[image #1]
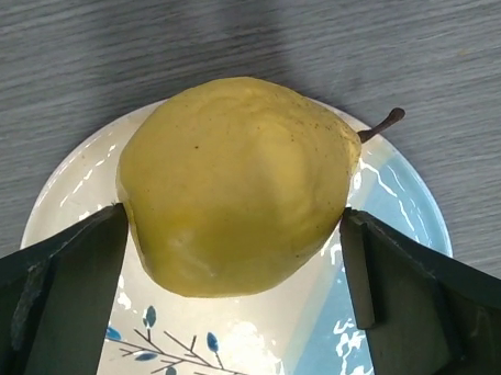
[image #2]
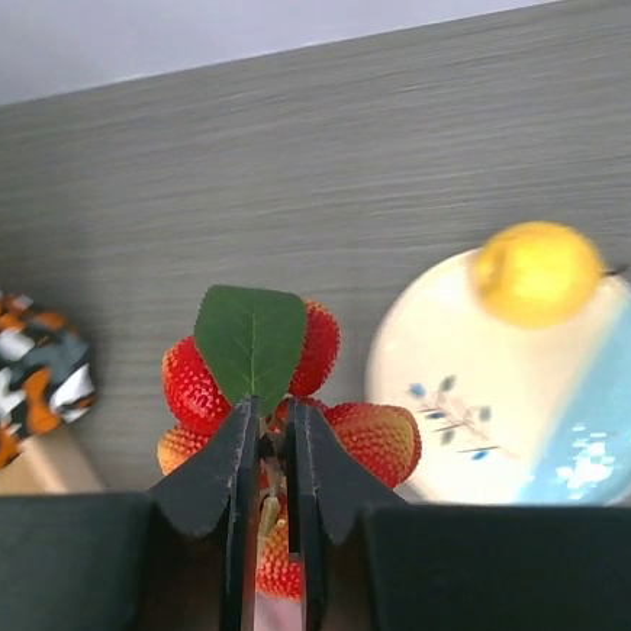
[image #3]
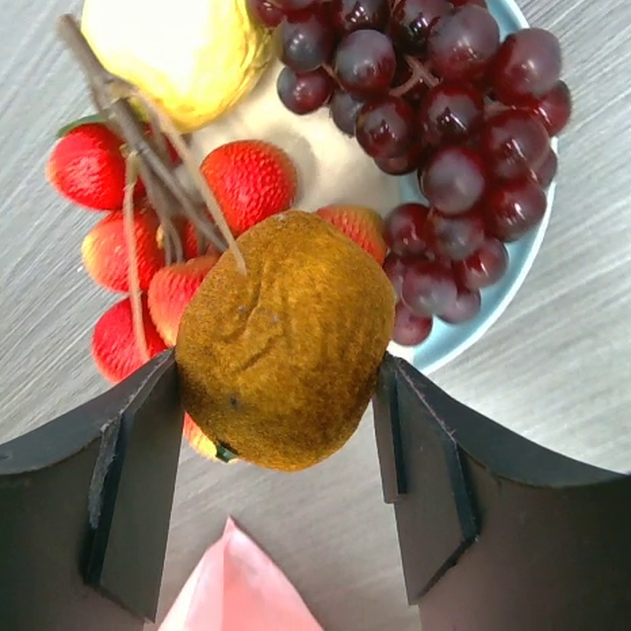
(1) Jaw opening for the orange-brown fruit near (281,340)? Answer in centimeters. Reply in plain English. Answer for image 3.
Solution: I'd say 5.1 centimetres.
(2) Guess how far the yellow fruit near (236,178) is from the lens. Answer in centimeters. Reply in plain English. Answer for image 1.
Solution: I'd estimate 12.3 centimetres.
